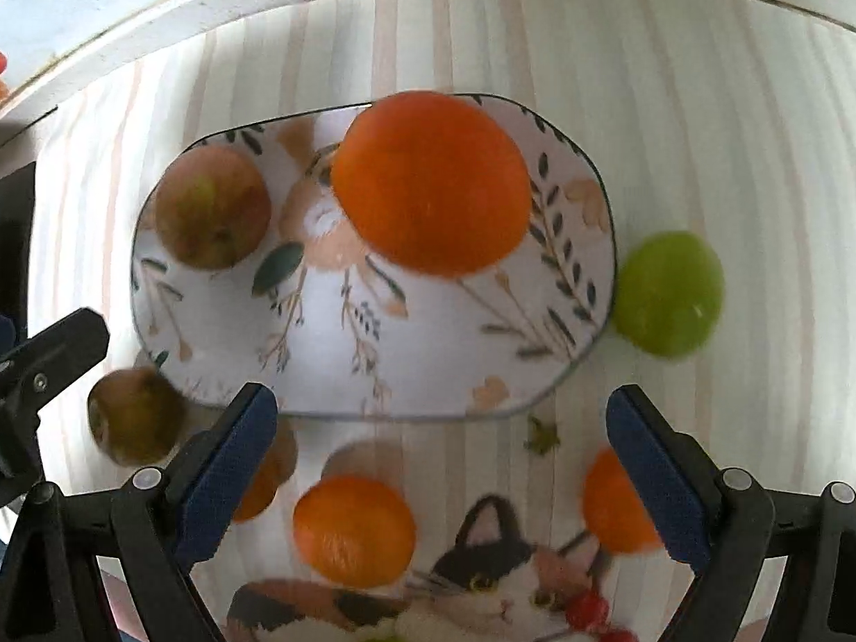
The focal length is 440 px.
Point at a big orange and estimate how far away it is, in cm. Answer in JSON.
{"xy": [433, 183], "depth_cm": 14.7}
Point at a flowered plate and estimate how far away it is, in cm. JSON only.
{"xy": [430, 339], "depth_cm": 21.3}
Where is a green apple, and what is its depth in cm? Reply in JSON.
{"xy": [669, 294], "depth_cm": 16.7}
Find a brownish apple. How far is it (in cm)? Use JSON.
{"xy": [212, 207], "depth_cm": 17.8}
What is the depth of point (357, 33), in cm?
24.6
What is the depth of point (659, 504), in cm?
7.2
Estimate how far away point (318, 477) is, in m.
0.220
